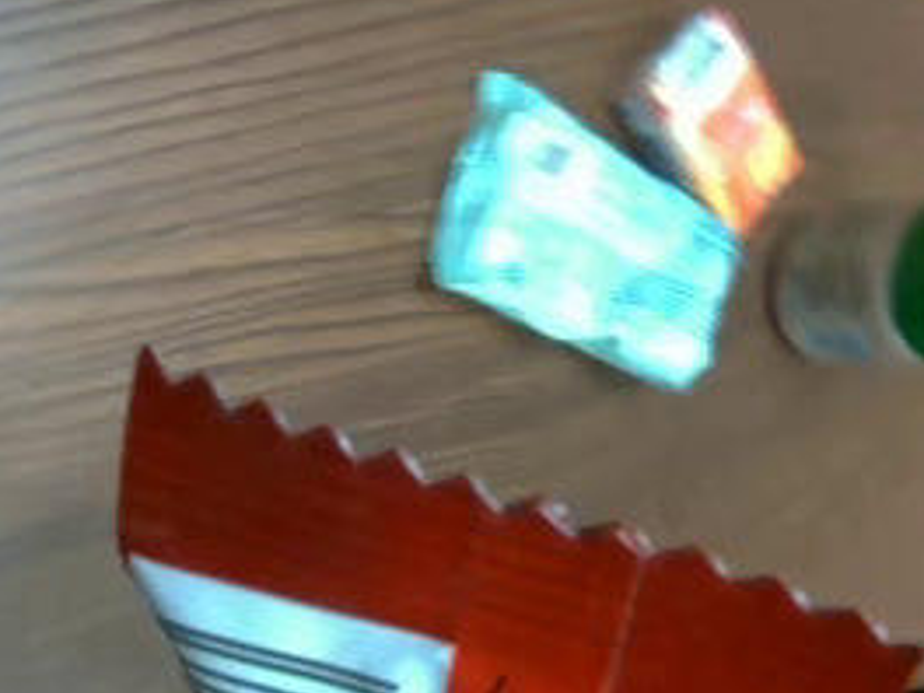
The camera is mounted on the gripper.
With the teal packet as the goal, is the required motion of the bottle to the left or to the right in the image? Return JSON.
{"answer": "left"}
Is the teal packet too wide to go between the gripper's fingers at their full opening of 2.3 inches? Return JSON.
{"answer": true}
